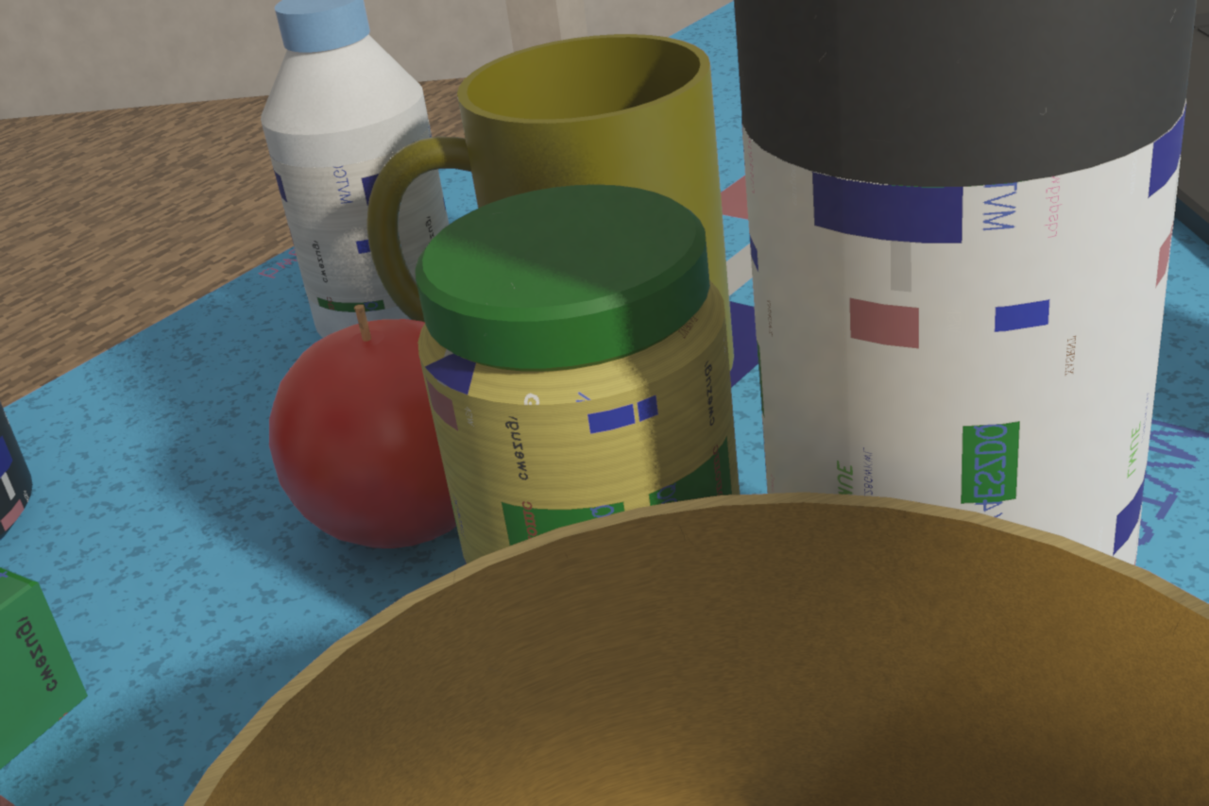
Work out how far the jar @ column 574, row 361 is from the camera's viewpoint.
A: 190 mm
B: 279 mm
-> B
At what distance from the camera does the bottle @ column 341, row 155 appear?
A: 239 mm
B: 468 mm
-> B
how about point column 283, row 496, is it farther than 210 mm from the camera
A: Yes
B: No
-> A
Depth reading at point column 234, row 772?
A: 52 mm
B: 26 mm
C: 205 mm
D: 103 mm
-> C
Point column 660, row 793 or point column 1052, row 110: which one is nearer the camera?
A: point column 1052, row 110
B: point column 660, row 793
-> A
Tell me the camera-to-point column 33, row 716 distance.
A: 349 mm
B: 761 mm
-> A
